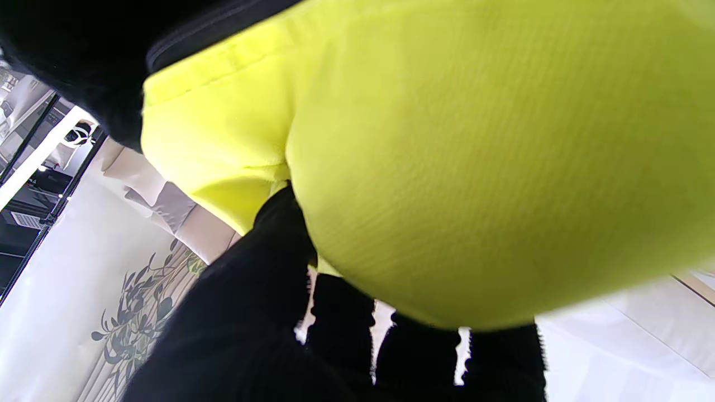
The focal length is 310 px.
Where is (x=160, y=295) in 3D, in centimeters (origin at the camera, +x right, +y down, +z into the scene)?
(-43.3, 21.0, 72.5)

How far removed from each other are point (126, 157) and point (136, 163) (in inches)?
1.81

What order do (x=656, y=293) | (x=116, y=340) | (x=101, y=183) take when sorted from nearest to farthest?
(x=656, y=293) → (x=116, y=340) → (x=101, y=183)

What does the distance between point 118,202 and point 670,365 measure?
4.009 ft

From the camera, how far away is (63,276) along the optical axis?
813 mm

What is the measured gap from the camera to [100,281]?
78.3 centimetres

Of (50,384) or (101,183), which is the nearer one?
(50,384)

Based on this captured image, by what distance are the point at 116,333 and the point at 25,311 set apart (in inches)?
12.83

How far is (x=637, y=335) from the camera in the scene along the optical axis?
42.8 cm

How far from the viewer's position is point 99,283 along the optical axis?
0.781 meters

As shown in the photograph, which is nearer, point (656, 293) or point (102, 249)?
point (656, 293)

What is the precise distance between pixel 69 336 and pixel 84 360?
8.4cm

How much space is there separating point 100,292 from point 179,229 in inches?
9.58

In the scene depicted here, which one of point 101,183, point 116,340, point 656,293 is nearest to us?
point 656,293

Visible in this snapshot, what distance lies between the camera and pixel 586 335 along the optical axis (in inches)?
17.51

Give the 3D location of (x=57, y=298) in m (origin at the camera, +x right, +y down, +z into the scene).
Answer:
(-0.750, 0.241, 0.791)

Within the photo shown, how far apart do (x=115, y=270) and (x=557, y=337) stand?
0.972m

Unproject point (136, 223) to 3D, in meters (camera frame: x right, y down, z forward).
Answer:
(-0.574, 0.043, 0.846)

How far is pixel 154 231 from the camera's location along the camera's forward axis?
82.7cm

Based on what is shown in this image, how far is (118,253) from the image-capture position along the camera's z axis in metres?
0.811

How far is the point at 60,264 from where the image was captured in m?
0.832

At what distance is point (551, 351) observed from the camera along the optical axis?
452 mm

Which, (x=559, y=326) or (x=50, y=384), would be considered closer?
(x=559, y=326)
